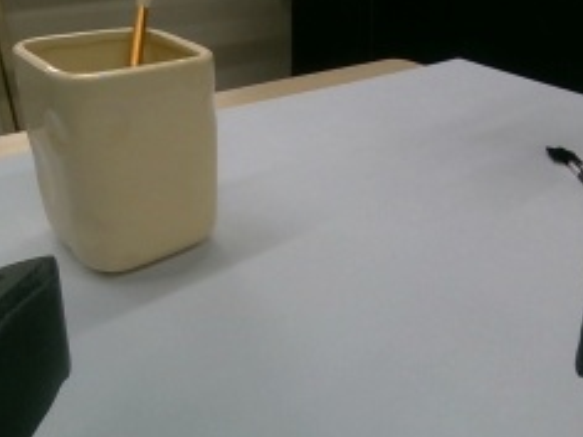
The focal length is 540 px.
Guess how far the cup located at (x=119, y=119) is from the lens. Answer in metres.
About 0.242m.

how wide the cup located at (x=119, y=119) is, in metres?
About 0.095m.

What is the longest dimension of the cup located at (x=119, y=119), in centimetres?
About 13.4cm.

